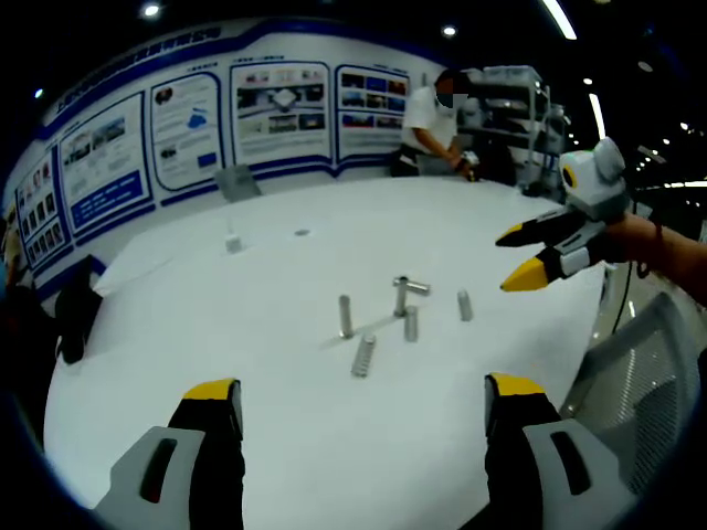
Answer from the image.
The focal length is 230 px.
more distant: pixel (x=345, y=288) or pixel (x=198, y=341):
pixel (x=345, y=288)
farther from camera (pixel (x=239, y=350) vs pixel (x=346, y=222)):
pixel (x=346, y=222)
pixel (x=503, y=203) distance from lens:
89.9 cm
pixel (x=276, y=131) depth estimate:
179.6 cm
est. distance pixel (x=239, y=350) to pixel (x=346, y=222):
45.8 cm
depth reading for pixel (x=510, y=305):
31.4 cm
